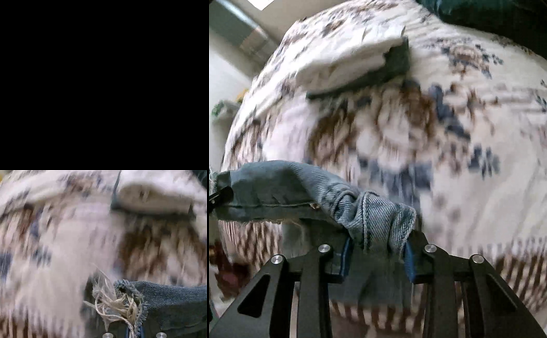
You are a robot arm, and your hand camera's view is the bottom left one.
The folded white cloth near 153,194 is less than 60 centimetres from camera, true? yes
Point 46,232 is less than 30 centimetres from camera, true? no
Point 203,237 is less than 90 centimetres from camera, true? yes
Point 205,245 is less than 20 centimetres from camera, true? no
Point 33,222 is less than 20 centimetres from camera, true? no
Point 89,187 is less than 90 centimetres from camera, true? yes
